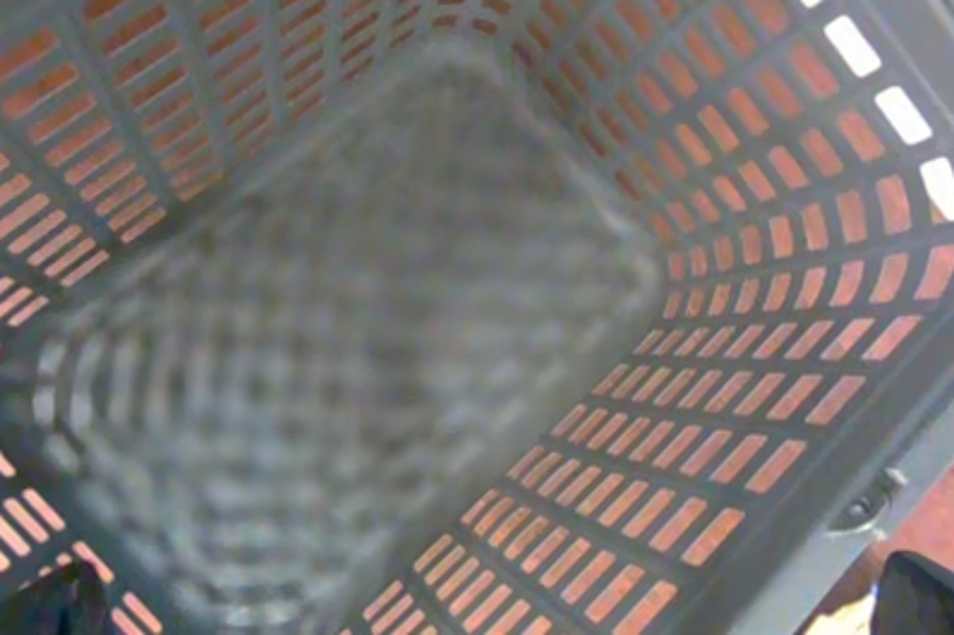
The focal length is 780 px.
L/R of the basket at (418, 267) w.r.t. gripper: left
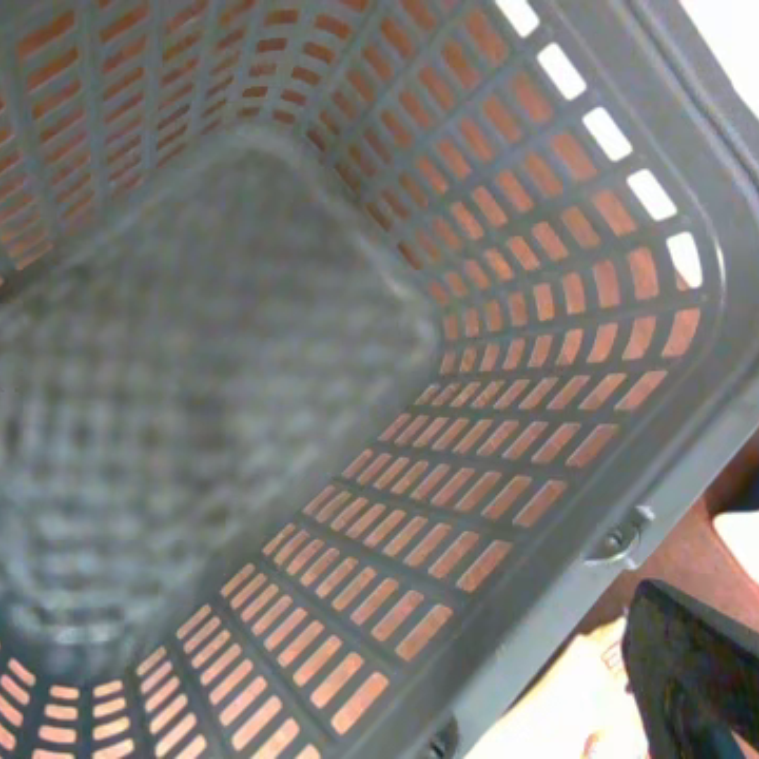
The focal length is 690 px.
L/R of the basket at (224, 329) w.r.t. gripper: left
